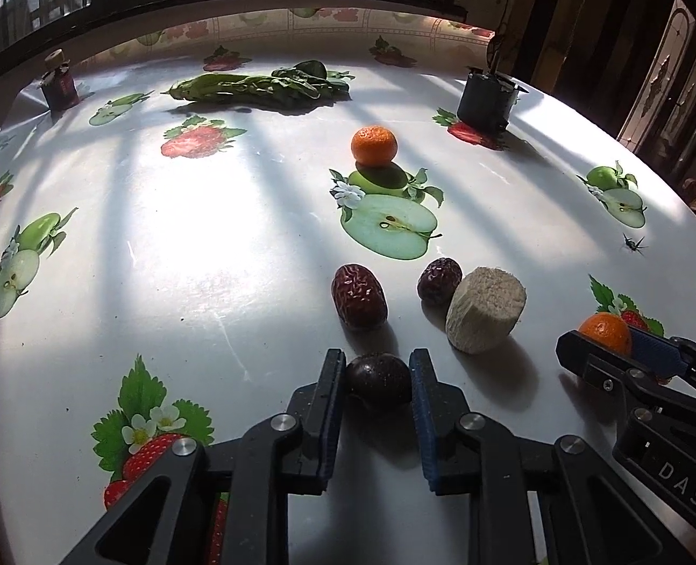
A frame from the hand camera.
- Give me the range from the camera to the point at (580,93).
- 90.2 cm.
- Which is closer to the camera if you compare the point at (180,391) and the point at (433,319)?
- The point at (180,391).
- Is the point at (192,83) farther from the camera than the point at (352,335), or is it the other way around?
- The point at (192,83).
- What's nearer the camera in this picture, the point at (208,176) or the point at (489,279)?
- The point at (489,279).
- how far is it the point at (489,279) to the point at (580,93)
- 135.9 cm.
- Give the 3D distance separating the point at (180,391) and the point at (192,83).
- 30.1 cm.
